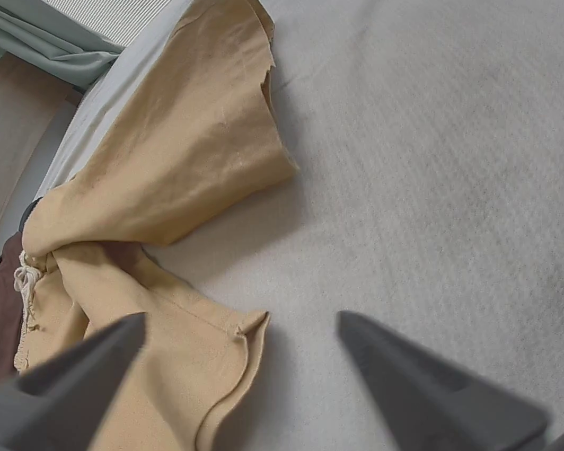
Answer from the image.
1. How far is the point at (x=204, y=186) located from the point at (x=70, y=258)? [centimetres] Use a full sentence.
The real-world distance between the point at (x=204, y=186) and the point at (x=70, y=258) is approximately 15.3 centimetres.
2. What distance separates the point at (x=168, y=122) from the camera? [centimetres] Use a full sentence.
In camera coordinates, the point at (x=168, y=122) has a depth of 19.8 centimetres.
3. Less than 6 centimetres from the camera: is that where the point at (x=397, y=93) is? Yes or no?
No.
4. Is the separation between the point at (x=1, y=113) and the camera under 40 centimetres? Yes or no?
No.
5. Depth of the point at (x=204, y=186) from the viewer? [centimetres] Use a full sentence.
The estimated depth of the point at (x=204, y=186) from the camera is 11.2 centimetres.
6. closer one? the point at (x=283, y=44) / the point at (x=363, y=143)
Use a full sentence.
Between the point at (x=363, y=143) and the point at (x=283, y=44), the nearer to the camera turns out to be the point at (x=363, y=143).
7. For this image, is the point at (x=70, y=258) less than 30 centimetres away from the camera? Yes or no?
Yes.
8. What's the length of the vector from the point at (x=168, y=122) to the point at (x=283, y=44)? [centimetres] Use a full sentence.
distance from the point at (x=168, y=122) to the point at (x=283, y=44) is roughly 11.0 centimetres
